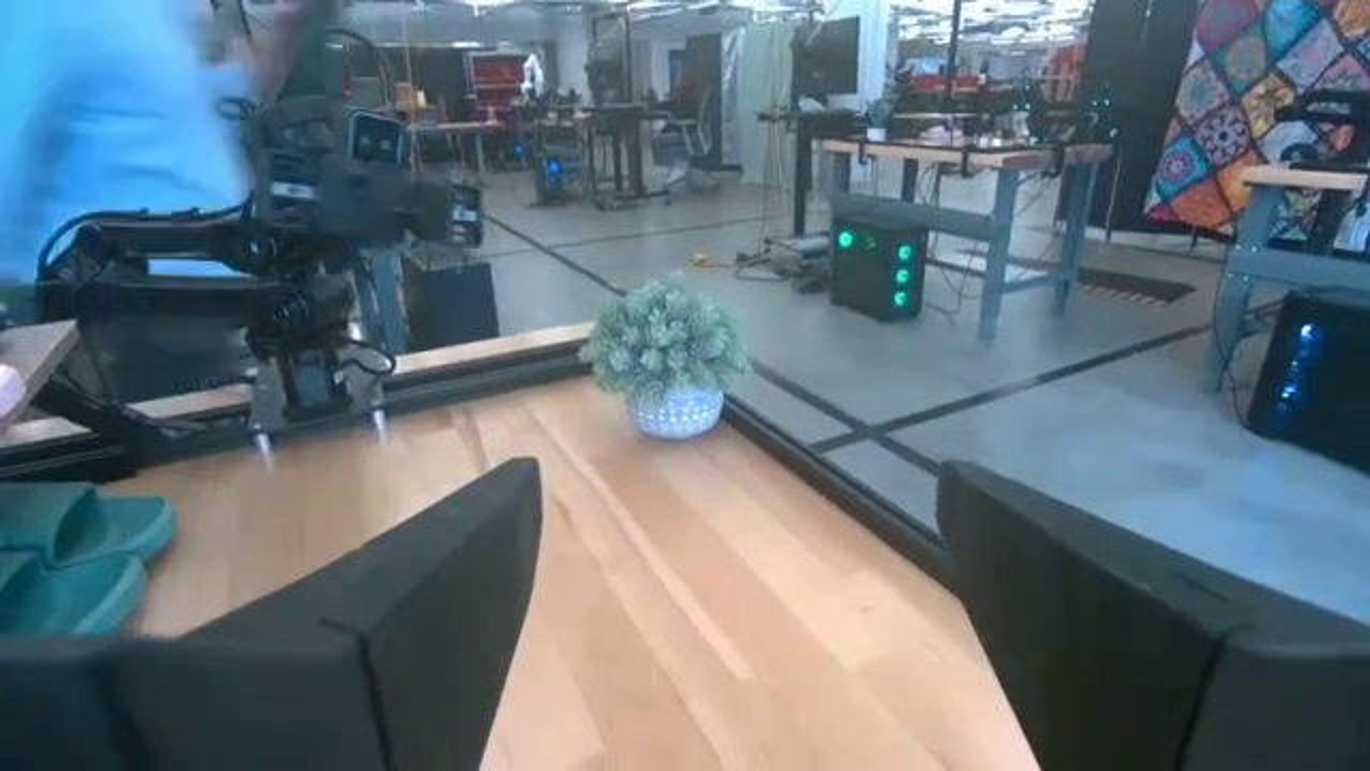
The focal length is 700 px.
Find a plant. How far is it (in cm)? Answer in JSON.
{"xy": [664, 345], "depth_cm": 60.2}
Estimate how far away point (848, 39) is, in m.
3.914
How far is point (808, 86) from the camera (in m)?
4.127
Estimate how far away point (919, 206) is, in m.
3.504
